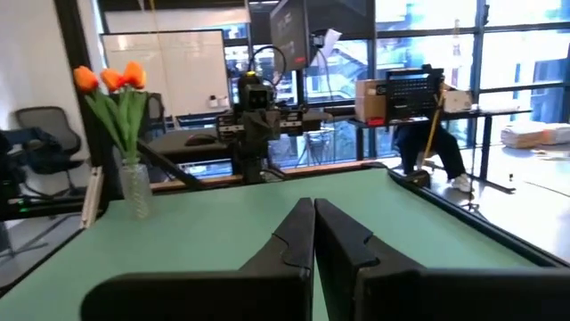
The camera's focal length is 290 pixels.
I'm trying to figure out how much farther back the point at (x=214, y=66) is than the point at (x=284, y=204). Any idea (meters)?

2.56 metres

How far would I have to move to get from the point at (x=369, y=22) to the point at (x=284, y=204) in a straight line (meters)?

3.84 metres

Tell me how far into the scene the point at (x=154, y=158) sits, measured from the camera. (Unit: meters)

0.72 metres

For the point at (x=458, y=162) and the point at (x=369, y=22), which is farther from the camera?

The point at (x=369, y=22)

